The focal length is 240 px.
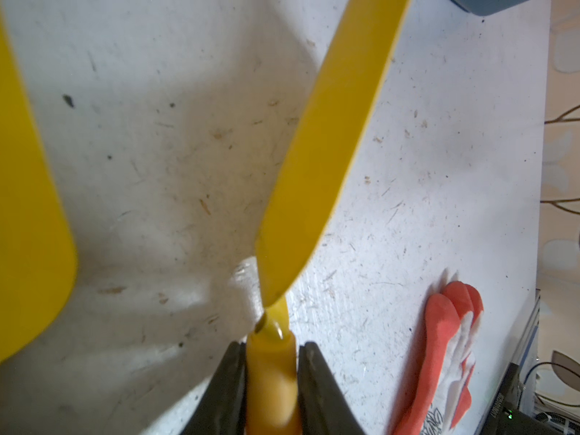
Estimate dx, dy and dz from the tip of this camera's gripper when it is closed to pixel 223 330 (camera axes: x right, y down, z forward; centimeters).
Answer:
(-2.0, -0.8, 0.1)

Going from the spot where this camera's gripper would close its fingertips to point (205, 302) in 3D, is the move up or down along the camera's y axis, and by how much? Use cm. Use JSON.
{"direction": "up", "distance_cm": 2.0}

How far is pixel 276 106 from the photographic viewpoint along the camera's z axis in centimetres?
10.0

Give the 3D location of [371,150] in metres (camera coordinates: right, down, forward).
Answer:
(0.047, -0.036, 0.144)

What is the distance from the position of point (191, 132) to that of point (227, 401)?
7.6 cm

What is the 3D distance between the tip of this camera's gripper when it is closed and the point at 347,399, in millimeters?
89

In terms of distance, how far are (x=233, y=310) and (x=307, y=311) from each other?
0.141 ft

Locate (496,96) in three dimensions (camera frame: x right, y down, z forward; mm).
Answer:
(219, -121, 274)

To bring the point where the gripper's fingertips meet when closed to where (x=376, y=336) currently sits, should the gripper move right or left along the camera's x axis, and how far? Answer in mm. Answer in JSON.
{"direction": "right", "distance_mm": 64}

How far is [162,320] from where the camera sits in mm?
81

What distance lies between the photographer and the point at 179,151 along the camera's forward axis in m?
0.08

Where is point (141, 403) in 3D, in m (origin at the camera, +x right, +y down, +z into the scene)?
(-0.051, 0.060, 0.079)

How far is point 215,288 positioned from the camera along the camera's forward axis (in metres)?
0.09

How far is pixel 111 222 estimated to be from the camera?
0.07m

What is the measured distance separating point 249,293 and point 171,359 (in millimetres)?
36

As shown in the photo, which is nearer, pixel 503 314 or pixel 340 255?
pixel 340 255

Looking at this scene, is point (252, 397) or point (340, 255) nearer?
point (252, 397)

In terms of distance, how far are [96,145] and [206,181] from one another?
1.29 inches

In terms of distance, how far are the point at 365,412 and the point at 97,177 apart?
197mm

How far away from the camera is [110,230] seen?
69 mm

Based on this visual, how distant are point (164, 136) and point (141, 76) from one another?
0.02 m

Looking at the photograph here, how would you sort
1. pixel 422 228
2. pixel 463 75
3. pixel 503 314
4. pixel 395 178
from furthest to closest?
pixel 503 314
pixel 463 75
pixel 422 228
pixel 395 178

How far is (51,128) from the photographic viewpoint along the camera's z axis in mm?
58

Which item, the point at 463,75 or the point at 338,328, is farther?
the point at 463,75

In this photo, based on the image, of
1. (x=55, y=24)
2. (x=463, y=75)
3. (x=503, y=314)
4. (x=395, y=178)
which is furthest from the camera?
(x=503, y=314)

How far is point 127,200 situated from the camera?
0.231 ft

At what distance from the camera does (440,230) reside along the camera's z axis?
8.43 inches
